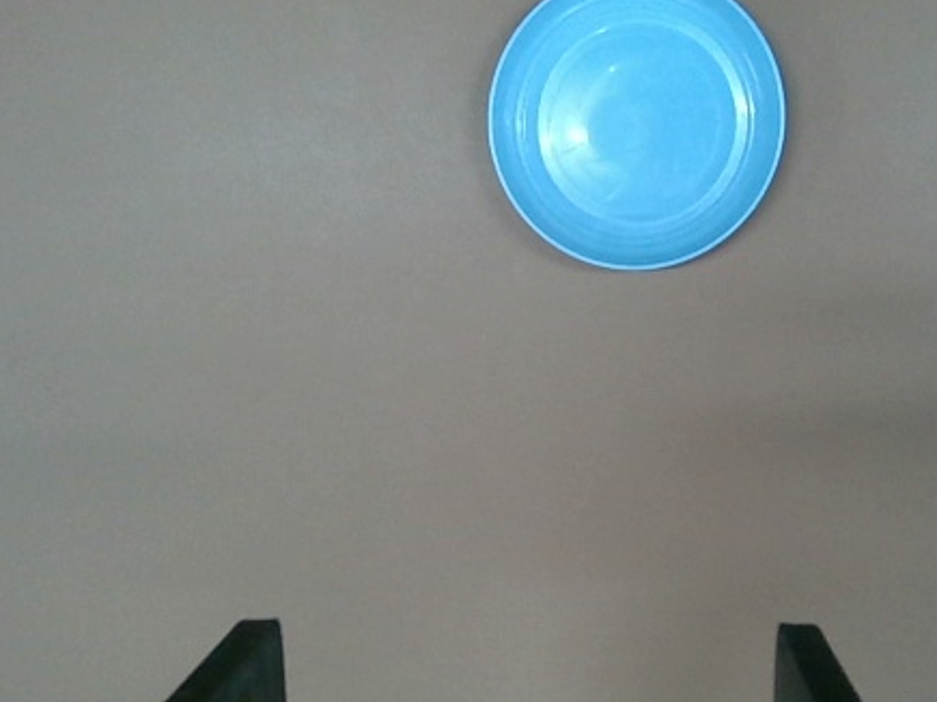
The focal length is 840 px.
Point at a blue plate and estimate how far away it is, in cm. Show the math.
Pixel: (640, 97)
Opposite edges: (490, 117), (785, 117)
Size in pixels = 785 − 490 = 295 px
Physical size ≈ 19.8 cm
Depth = focal length × physical size / size in pixels = 840 × 19.8 / 295 = 56.4 cm
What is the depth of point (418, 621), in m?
0.662
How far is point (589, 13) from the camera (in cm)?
56.1
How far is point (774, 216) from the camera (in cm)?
59.0
